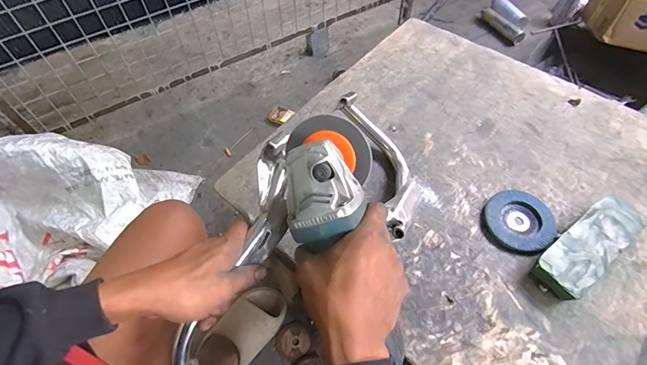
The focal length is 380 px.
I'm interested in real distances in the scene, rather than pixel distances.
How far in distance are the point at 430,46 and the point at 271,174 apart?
1.836 ft

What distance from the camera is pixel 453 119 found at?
687mm

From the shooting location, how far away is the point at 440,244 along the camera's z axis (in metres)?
0.550

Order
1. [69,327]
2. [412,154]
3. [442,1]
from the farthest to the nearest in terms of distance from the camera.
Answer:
[442,1], [412,154], [69,327]

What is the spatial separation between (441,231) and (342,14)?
1.129 meters

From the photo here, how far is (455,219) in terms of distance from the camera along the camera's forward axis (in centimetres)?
57.2

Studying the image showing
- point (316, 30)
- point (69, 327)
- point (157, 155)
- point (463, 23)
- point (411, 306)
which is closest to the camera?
point (69, 327)

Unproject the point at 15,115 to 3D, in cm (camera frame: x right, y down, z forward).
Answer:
(-86.0, -18.7, 106.0)

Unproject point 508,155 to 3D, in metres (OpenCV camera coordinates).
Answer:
(0.309, -0.044, 0.636)

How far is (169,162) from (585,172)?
3.630 feet

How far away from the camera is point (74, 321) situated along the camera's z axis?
0.958 feet

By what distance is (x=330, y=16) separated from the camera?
1449mm

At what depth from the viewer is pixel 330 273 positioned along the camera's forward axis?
329 millimetres

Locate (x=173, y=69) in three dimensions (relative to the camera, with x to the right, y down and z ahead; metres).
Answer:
(-0.494, -0.370, 1.248)

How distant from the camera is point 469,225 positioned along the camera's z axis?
1.855 feet

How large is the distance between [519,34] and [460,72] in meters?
0.994

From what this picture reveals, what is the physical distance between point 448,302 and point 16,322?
45.3 centimetres

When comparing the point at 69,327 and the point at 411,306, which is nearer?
the point at 69,327

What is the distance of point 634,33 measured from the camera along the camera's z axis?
1.198m

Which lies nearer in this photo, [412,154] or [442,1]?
[412,154]

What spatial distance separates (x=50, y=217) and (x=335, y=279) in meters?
0.776

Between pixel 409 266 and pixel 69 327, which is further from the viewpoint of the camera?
pixel 409 266

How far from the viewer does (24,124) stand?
3.523 ft
